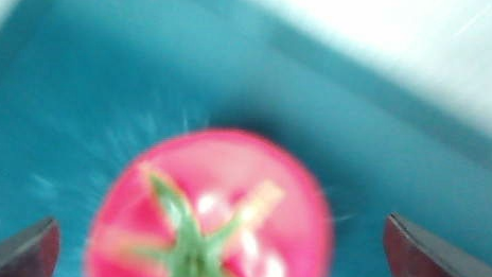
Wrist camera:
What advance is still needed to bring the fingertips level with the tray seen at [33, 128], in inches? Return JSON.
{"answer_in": 3}
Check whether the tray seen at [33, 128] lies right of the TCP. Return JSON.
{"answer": false}
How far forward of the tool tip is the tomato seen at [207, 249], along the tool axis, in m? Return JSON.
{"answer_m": 0.01}
